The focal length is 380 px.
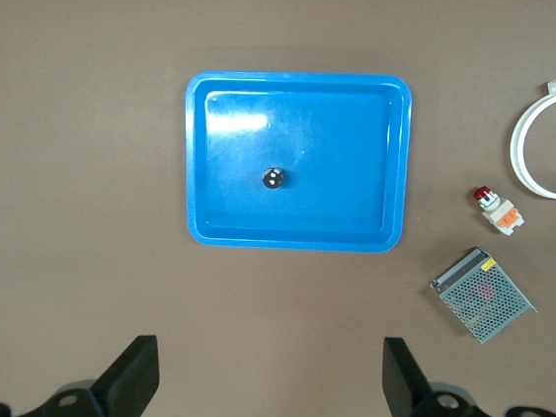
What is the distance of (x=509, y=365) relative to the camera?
24.81 inches

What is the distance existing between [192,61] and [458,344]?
2.080 ft

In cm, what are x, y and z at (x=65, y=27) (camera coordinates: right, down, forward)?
(-32.5, -27.8, 60.1)

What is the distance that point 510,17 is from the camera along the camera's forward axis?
547 mm

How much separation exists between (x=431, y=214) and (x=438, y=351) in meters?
0.238

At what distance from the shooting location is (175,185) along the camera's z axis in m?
0.627

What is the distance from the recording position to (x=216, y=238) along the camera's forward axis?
2.001ft

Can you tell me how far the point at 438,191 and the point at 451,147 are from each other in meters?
0.070

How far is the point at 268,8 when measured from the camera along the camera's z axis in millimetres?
573

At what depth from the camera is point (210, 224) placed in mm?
630

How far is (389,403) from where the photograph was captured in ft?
0.453

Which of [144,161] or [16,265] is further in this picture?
[16,265]

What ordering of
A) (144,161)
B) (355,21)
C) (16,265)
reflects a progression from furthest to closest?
(16,265)
(144,161)
(355,21)

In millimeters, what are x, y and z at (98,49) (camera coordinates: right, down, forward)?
(-277, -245, 603)

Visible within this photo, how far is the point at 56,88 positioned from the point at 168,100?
17.9cm

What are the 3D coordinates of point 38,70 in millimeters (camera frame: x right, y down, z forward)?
(-376, -216, 615)

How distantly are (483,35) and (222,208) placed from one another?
477mm

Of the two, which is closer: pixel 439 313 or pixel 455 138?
pixel 455 138

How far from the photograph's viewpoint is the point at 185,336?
66.8 centimetres

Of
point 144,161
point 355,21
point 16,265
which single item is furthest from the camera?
point 16,265

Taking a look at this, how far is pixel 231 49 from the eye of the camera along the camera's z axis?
587 mm

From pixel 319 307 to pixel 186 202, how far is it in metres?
0.282

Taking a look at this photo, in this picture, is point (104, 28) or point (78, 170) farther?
point (78, 170)
